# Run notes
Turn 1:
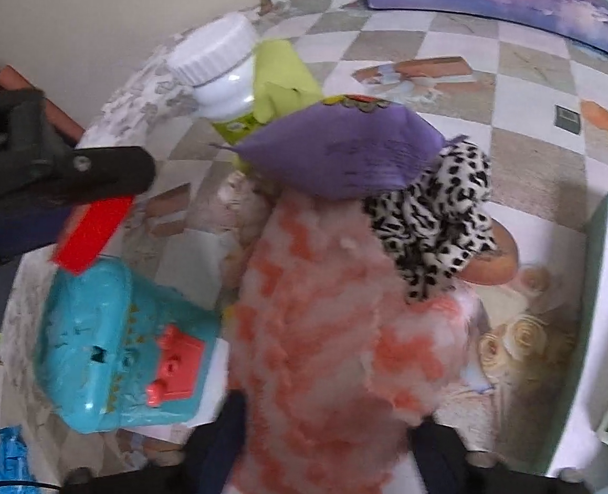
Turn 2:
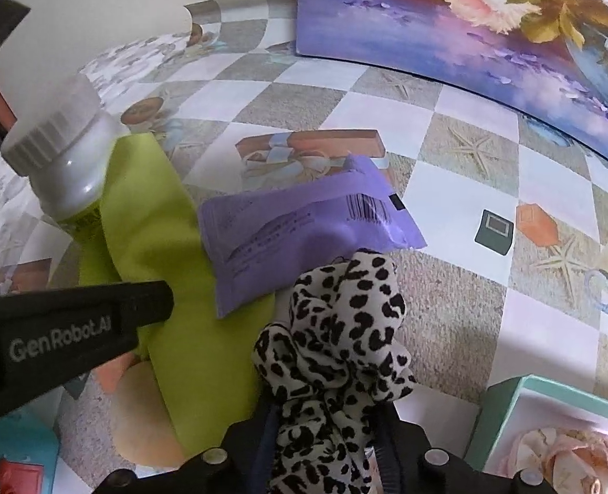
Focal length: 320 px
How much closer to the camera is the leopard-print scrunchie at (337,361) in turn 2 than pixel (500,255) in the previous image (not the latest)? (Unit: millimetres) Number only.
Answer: 44
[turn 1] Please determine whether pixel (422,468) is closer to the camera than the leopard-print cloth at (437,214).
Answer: Yes
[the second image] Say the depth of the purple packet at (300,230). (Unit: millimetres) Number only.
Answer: 124
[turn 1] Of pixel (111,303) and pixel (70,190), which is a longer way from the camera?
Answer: pixel (111,303)
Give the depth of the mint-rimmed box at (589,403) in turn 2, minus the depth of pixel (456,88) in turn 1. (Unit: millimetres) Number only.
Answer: -117
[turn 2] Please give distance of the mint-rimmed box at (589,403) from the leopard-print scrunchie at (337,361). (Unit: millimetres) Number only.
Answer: 108
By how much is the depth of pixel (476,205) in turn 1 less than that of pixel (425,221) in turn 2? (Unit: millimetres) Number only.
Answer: 45
